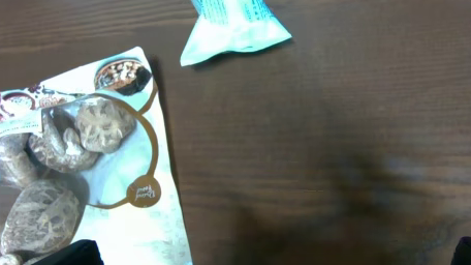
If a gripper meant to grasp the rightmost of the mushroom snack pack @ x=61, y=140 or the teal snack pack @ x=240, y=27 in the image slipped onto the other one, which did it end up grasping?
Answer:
the mushroom snack pack
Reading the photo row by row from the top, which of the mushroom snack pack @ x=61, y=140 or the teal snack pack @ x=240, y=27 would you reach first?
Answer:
the teal snack pack
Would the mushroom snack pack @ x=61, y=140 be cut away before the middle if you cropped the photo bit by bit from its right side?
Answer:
no
